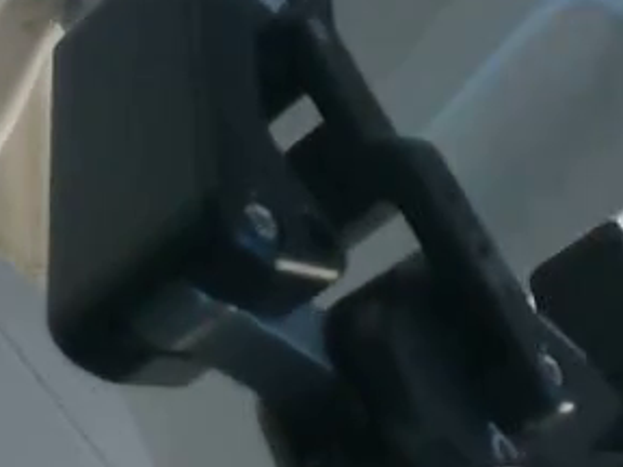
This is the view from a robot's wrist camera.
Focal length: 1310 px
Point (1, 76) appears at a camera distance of 0.579 meters.
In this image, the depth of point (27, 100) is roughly 0.612 meters.
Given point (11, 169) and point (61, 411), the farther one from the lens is point (61, 411).
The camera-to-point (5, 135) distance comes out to 0.602 meters.
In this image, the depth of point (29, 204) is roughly 0.676 meters.
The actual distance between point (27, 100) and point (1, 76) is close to 0.033 meters.
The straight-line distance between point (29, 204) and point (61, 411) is 0.717 meters.
